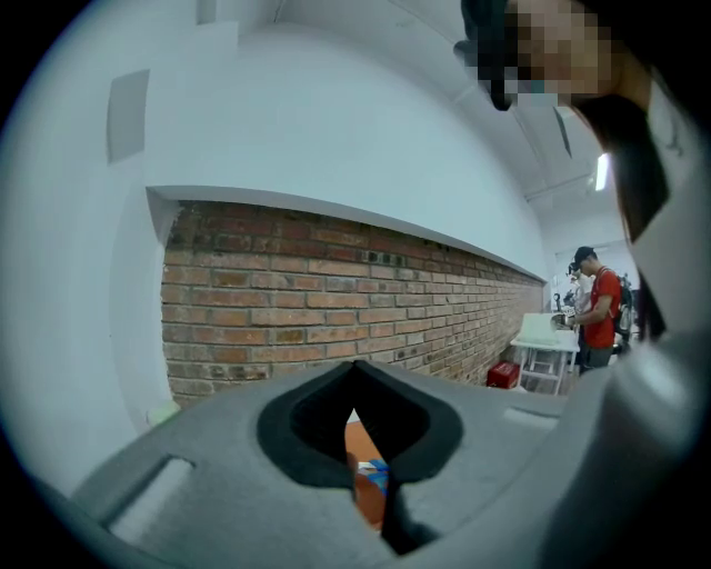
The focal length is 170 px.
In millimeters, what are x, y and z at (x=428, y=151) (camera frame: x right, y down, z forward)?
(374, -668, 693)

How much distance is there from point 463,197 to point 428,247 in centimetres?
38.3

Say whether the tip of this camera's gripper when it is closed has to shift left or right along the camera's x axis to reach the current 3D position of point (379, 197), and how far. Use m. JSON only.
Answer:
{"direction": "right", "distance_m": 0.072}

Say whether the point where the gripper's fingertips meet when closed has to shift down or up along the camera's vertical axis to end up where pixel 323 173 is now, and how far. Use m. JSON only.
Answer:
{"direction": "up", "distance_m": 0.373}

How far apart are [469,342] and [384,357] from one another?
0.707m

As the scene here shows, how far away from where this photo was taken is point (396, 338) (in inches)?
27.12

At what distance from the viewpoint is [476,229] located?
81.9 centimetres

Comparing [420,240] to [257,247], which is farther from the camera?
[420,240]

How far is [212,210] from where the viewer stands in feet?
1.391

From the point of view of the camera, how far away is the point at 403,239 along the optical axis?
74.9cm

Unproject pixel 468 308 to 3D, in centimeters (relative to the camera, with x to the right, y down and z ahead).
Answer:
(73.1, 17.4, 95.9)

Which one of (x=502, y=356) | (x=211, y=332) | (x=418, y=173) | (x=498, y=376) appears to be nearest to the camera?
(x=211, y=332)

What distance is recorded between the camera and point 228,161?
324mm

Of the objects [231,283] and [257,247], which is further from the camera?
[257,247]

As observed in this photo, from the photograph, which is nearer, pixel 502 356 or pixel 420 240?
pixel 420 240

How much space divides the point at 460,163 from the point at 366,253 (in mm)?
934

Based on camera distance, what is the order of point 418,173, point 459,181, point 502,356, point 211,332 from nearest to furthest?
point 211,332, point 418,173, point 459,181, point 502,356

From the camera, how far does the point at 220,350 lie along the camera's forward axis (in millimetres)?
411

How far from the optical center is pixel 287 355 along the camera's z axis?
49.9 centimetres

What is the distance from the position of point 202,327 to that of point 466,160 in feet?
5.497

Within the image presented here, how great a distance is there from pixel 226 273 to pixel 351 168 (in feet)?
1.705

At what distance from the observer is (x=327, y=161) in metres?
0.449

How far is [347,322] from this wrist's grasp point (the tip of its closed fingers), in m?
0.501

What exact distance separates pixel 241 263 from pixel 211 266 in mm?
96

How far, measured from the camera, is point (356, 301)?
62.1 centimetres

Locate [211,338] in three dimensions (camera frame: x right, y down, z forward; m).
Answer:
(-0.437, 0.173, 0.403)

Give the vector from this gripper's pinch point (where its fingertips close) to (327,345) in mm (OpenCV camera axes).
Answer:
(-107, 169, 450)
